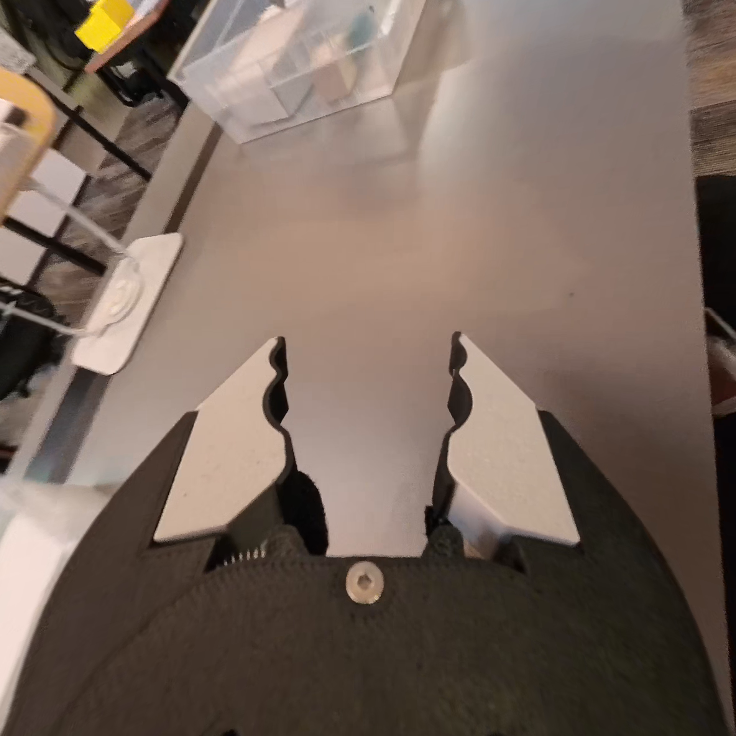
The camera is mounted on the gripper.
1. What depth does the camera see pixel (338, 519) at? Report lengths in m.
0.214 meters.
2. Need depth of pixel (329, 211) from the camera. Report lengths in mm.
329 millimeters.
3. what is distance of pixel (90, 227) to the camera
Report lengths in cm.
43.1 centimeters.
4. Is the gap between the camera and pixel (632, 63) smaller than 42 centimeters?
Yes.
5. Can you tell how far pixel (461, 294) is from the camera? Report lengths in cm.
22.8 centimeters.
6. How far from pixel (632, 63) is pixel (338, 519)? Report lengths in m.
0.395 meters.
